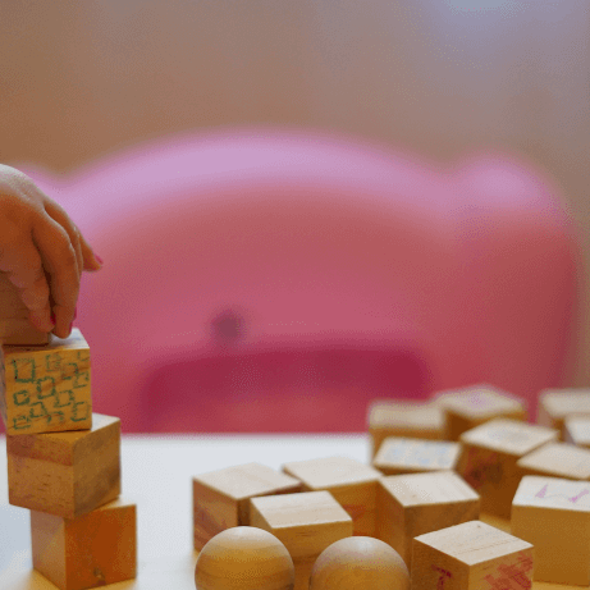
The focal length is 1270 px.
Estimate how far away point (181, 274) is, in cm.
78.1
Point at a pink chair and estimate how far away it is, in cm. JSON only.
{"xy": [305, 283], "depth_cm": 80.7}
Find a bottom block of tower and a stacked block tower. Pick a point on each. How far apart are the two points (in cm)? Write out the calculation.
Bottom block of tower: at (85, 547), depth ≈ 44.8 cm
Stacked block tower: at (55, 440), depth ≈ 43.6 cm
Difference across the image ≈ 3.9 cm
Depth difference = 44.8 - 43.6 = 1.2 cm
Total distance = √(difference across the image² + depth difference²) = √(3.9² + 1.2²) = 4.1 cm
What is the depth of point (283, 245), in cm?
79.6
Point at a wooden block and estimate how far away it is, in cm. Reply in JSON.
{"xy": [471, 581], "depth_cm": 40.8}
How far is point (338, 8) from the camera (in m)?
0.86
